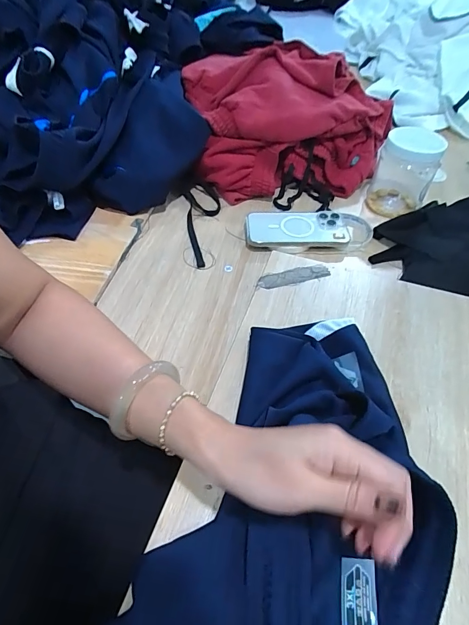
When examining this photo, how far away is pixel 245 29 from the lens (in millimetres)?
781

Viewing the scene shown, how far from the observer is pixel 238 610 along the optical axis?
0.25 meters

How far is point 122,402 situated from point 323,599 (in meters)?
0.20

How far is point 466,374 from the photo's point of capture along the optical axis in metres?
0.41

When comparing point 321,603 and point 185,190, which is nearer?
point 321,603

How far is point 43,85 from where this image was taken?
56.8 cm

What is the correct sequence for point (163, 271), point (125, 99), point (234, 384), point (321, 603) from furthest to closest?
point (125, 99)
point (163, 271)
point (234, 384)
point (321, 603)

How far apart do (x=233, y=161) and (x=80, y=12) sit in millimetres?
332

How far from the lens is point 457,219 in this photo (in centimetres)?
58.9

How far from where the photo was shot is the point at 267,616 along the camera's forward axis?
0.25 m

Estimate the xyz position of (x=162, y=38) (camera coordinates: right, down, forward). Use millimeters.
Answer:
(-134, -510, 691)

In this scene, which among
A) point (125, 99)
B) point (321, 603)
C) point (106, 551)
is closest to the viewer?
point (321, 603)

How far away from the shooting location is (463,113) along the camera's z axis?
0.86 meters

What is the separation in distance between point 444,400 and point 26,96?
70.4cm

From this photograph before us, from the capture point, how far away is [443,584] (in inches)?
10.04

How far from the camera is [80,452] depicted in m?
0.38

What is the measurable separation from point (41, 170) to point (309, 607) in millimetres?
609

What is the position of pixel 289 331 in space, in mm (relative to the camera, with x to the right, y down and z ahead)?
(62, 21, 417)

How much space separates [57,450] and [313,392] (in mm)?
258

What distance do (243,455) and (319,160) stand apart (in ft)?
1.95

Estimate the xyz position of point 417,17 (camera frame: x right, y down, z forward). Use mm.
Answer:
(505, -813, 1026)

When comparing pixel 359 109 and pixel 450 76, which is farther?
pixel 450 76
